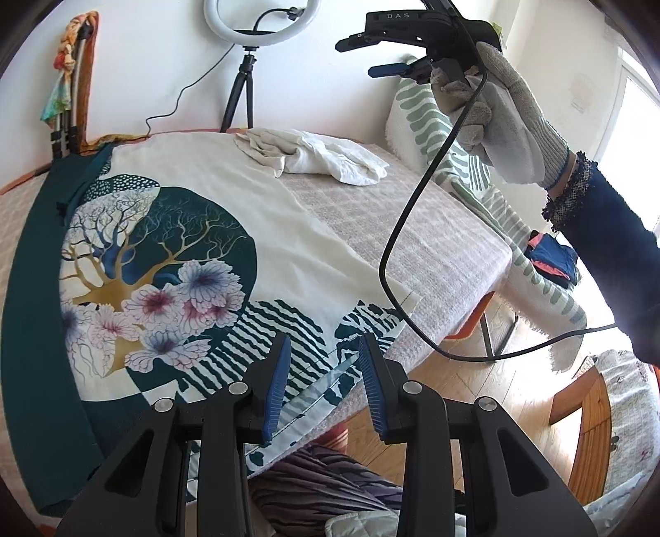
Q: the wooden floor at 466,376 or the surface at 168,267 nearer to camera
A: The surface at 168,267.
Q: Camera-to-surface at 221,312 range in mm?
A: 177 mm.
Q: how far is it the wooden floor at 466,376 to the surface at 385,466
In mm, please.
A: 405 mm.
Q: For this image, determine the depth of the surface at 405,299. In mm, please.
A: 249 mm.
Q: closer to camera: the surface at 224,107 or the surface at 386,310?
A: The surface at 386,310.
